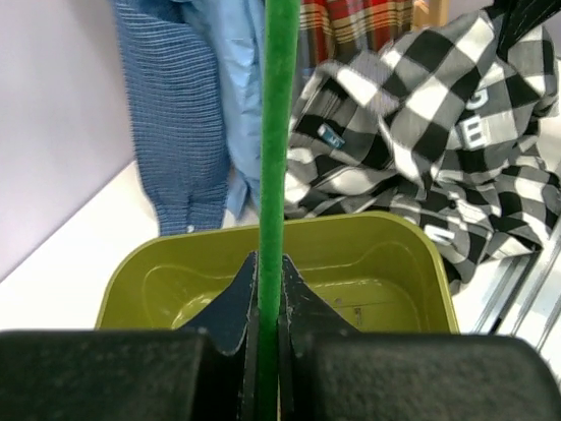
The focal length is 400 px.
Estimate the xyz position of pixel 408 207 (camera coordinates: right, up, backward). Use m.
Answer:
(0.141, 0.003, -0.438)

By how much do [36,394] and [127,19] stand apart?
48.2 centimetres

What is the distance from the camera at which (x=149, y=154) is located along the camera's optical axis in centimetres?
58.9

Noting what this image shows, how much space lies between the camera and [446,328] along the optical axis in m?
0.37

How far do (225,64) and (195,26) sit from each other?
0.08 metres

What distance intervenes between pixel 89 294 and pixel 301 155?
45.8 centimetres

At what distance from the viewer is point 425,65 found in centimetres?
39.2

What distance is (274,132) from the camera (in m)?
0.08

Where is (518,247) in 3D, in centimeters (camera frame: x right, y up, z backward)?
(31.5, -4.9, -52.3)

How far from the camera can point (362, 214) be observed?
44.2cm

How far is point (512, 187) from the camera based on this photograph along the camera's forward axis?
22.57 inches

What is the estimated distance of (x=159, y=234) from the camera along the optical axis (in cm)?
69.5

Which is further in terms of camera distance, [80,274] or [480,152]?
[80,274]

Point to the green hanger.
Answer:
(281, 114)

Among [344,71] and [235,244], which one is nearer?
[344,71]

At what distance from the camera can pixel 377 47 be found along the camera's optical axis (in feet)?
1.42

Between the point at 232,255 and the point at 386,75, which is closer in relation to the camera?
the point at 386,75

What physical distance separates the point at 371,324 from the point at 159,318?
11.37 inches
